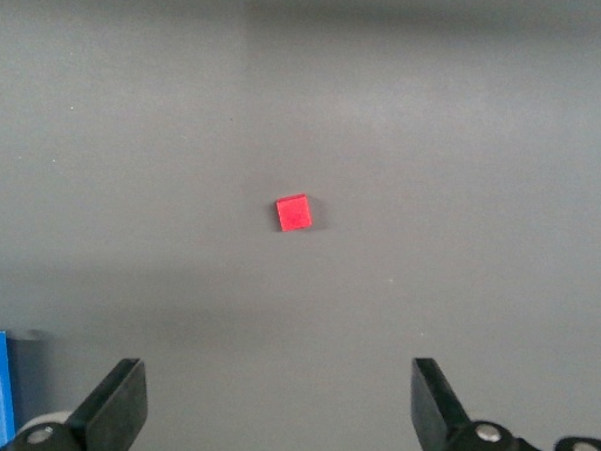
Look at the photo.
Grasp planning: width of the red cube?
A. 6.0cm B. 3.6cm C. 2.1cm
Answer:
B.
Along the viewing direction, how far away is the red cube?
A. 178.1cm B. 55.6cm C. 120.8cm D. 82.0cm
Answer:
B.
